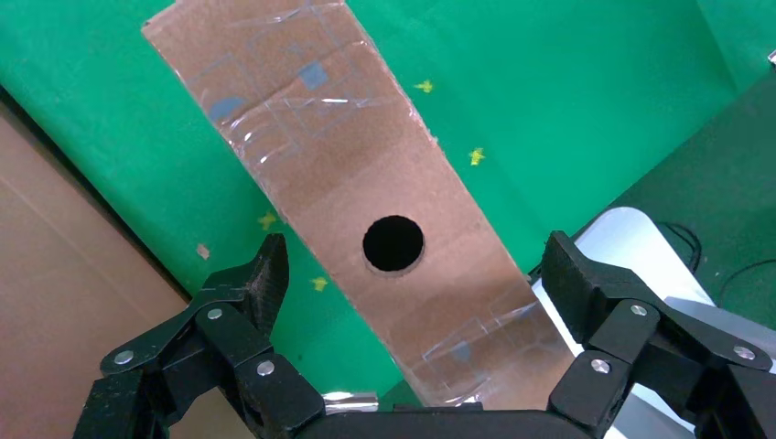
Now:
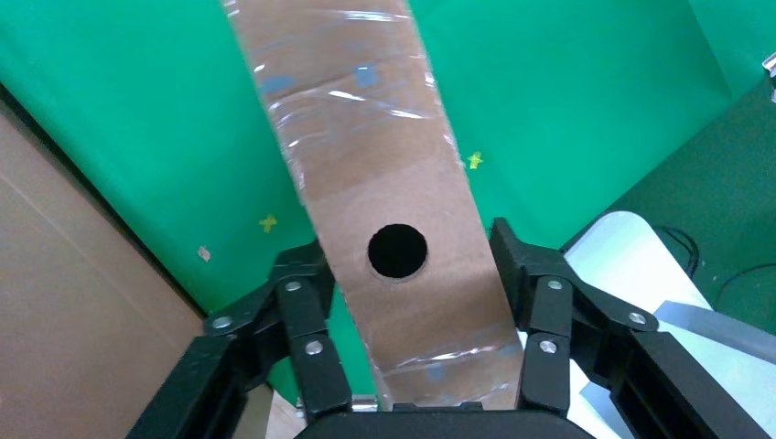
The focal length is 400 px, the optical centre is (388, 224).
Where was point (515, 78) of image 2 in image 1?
[516, 73]
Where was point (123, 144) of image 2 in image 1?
[119, 141]
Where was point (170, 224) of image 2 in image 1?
[168, 222]
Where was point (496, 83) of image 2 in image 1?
[497, 78]
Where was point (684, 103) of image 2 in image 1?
[687, 98]
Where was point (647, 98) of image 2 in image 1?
[650, 93]
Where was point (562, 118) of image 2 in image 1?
[563, 114]
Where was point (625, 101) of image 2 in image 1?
[628, 96]
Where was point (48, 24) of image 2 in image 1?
[43, 19]
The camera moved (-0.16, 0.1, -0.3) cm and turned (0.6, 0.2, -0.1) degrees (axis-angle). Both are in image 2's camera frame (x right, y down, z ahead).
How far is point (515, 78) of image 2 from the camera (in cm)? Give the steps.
Match in image 1: (516, 73)
Lens distortion: small
With the camera's turn undone = (516, 73) rotated by (-0.6, -0.2, 0.1) degrees = (514, 78)
Disparity in x = 514 - 515 = -1 px, too small to triangulate
Depth by eye: about 38.8 cm
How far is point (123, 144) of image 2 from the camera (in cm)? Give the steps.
Match in image 1: (119, 141)
Lens distortion: small
With the camera's turn undone = (119, 141) rotated by (-0.6, -0.2, 0.1) degrees = (118, 145)
Disparity in x = 118 - 123 = -5 px, too small to triangulate
Depth by eye: about 31.2 cm
